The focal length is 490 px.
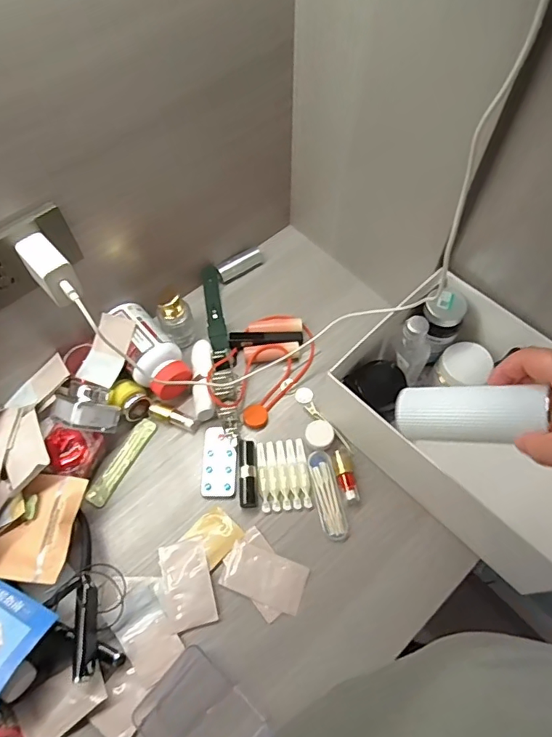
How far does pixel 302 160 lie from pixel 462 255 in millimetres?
243

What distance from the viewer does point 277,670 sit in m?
0.486

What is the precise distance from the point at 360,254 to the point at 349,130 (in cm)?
17.2

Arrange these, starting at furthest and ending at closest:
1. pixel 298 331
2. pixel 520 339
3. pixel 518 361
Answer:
1. pixel 298 331
2. pixel 520 339
3. pixel 518 361

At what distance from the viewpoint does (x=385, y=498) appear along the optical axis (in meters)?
0.563

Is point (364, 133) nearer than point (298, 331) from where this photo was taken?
Yes

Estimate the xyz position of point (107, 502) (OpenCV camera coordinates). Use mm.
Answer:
(-194, 155, 565)

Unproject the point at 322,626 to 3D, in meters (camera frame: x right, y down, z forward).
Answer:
(0.049, 0.267, 0.508)

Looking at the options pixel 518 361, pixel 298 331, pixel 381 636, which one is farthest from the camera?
pixel 298 331

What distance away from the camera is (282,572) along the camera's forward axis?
525 millimetres

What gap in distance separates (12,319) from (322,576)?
0.472 metres

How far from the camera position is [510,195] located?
0.496 meters

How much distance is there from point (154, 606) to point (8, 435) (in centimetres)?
24.1

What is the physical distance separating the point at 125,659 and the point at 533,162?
2.051ft

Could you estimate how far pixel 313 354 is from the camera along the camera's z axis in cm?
65.9

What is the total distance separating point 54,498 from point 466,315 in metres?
0.519

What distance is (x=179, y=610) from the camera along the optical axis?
50.7 cm

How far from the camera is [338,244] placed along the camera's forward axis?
0.698 metres

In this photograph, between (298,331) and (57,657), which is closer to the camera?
(57,657)

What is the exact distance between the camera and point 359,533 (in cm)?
54.3

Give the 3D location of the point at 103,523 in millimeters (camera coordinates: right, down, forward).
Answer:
(-196, 176, 556)

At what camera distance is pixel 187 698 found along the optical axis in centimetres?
47.3

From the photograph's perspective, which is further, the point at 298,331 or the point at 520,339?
the point at 298,331
